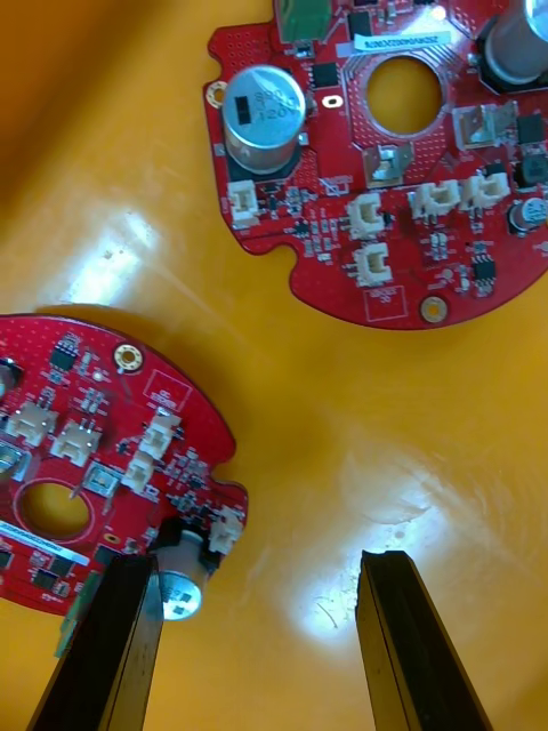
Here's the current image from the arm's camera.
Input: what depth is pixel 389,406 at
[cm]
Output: about 12.5 centimetres
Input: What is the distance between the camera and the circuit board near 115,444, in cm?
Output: about 11.0 centimetres
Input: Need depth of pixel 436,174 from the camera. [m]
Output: about 0.103 metres
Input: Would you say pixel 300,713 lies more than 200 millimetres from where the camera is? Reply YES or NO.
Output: NO
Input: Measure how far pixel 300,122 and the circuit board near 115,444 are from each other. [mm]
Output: about 83 millimetres
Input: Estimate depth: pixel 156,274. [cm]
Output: about 11.4 centimetres
